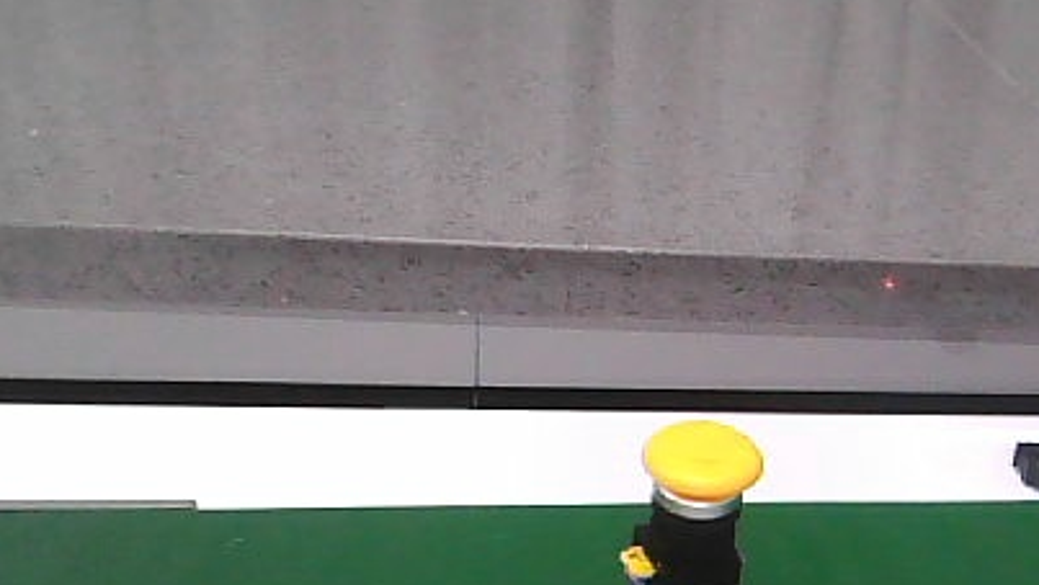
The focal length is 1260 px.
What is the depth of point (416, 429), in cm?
63.7
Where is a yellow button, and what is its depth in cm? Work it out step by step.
Position in the image: (702, 460)
Opposite edges: (645, 461), (761, 461)
Size in pixels = 761 - 645 = 116 px
Physical size ≈ 3.7 cm
Distance = focal length * physical size / size in pixels = 1260 * 3.7 / 116 = 40.2 cm
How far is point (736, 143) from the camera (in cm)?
75.0
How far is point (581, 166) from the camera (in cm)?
69.6
